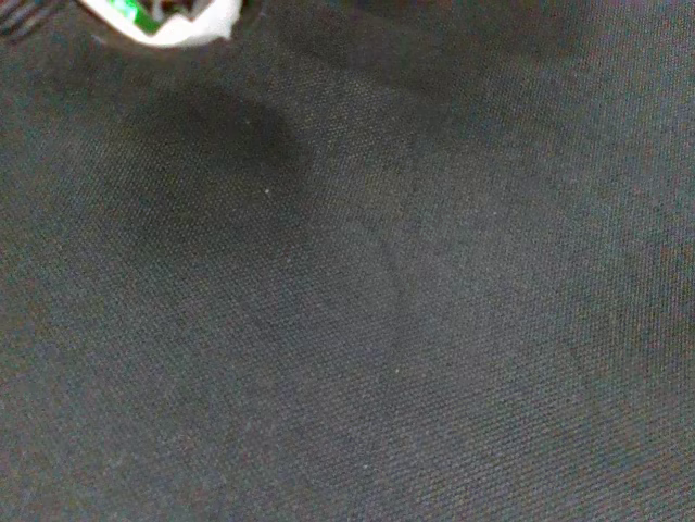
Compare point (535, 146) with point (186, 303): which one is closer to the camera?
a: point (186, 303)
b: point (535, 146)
a
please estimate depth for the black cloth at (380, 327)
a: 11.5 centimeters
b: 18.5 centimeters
a
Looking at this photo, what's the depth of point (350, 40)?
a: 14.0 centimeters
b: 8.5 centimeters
a
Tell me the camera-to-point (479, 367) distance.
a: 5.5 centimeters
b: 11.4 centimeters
b
